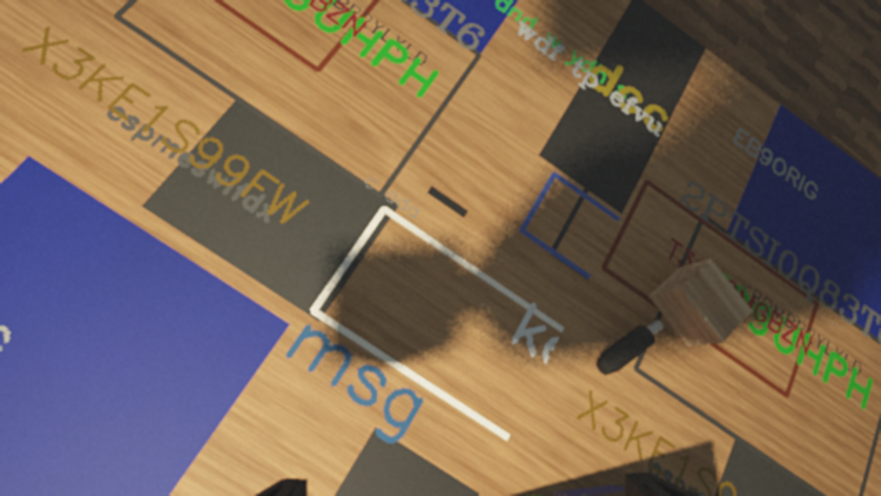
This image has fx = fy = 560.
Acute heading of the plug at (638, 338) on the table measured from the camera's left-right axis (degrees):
33
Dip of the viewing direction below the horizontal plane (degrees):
70
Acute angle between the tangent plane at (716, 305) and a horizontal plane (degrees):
0
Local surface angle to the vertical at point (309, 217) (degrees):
90
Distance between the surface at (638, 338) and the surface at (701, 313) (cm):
3
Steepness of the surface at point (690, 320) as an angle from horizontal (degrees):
90
